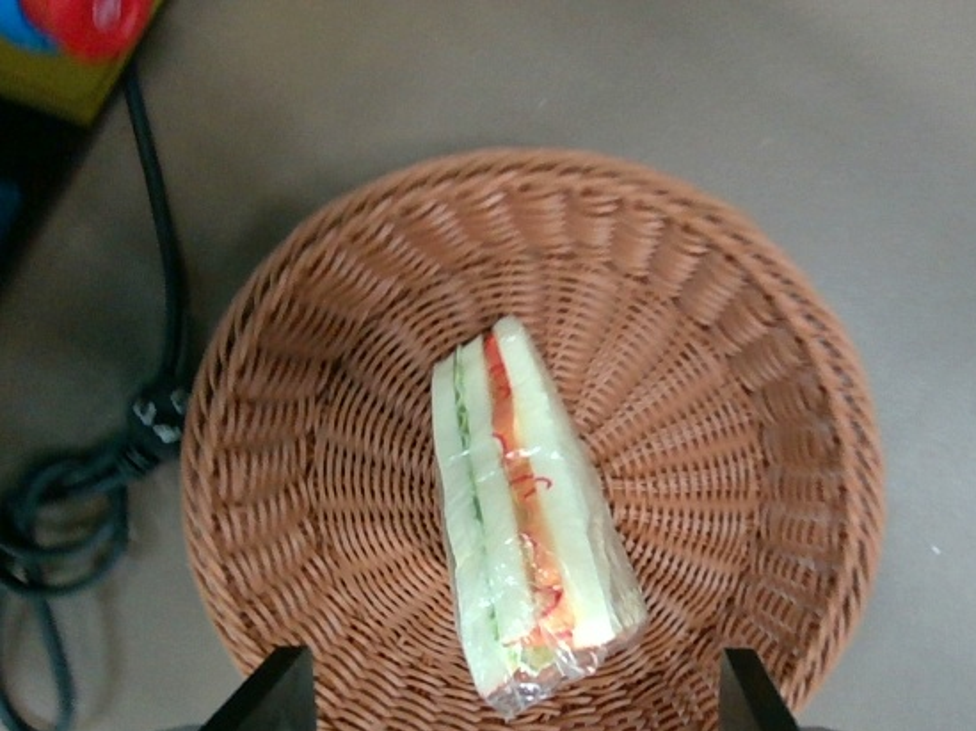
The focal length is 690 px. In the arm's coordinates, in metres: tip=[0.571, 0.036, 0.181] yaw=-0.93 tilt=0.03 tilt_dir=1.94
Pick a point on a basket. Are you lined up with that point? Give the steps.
Basket: at (708, 377)
Where the gripper would land: (541, 563)
Error right in the picture ≈ 0.070 m
Error up in the picture ≈ 0.054 m
Picture right, in the arm's axes = (cos(yaw), sin(yaw)) = (cos(-0.93), sin(-0.93)) = (0.598, -0.802)
Picture up, in the arm's axes = (-sin(yaw), cos(yaw)) = (0.802, 0.598)
Move = error right × picture right + error up × picture up = 0.070 × (0.598, -0.802) + 0.054 × (0.802, 0.598) = (0.085, -0.024) m
Target = tip + move = (0.571, 0.036) + (0.085, -0.024) = (0.656, 0.012) m
Length of the move = √(0.085² + (-0.024)²) = 0.088 m
Lined up (within 0.02 m)? 0.088 ≥ 0.02, so no
